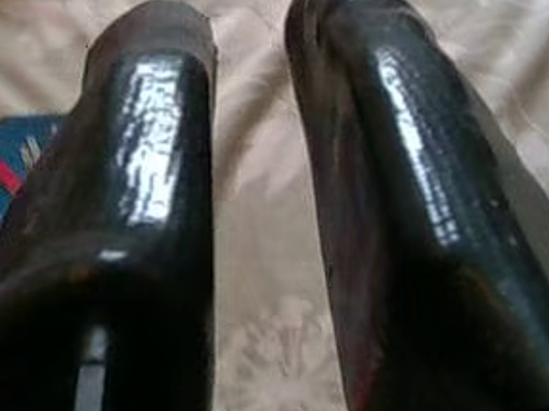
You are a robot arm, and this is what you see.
Give me the direct distance from the spot at x=60, y=88 to the spot at x=284, y=260. Use cm. No need to be exact. 13 centimeters.
Give me the direct distance from the spot at x=274, y=270 to the spot at x=496, y=67. Use cm. No need to be exact. 16 centimeters.
Give me the direct distance from the spot at x=228, y=207 to the spot at x=548, y=46. Use cm. No need to be exact. 19 centimeters.
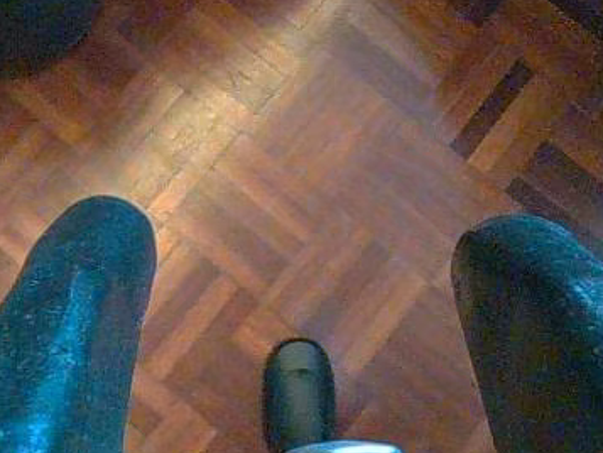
Give me the direct distance from the spot at x=125, y=386 to the spot at x=184, y=426. Use cm. No need to be exact. 61 centimeters.
Give me the direct distance from the spot at x=147, y=146 to the spot at x=215, y=112. Use cm. No need to be exact. 8 centimeters.
Give me the direct distance from the spot at x=391, y=68 to the spot at x=90, y=85. Use cm. No need to be exact. 31 centimeters.
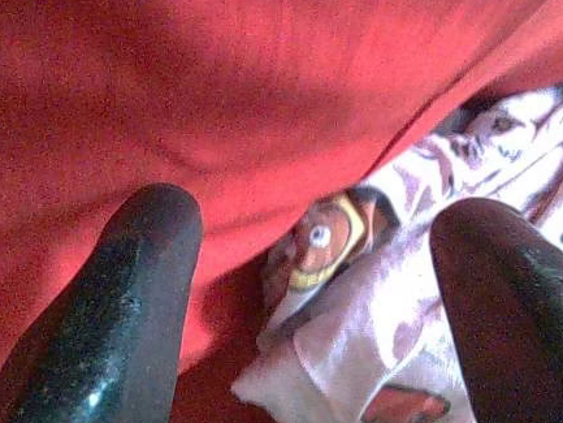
Give me the direct distance from the spot at x=502, y=233 to the spot at x=501, y=156. Use cm. No need to be exact. 33 centimeters.
Give me the direct distance from the spot at x=475, y=376 to the spot at x=139, y=133. Use cm. No need to be exact. 8 centimeters.
Give me the direct distance from the spot at x=477, y=167 to the spot at x=263, y=400. Use cm. No need to be exact. 22 centimeters.
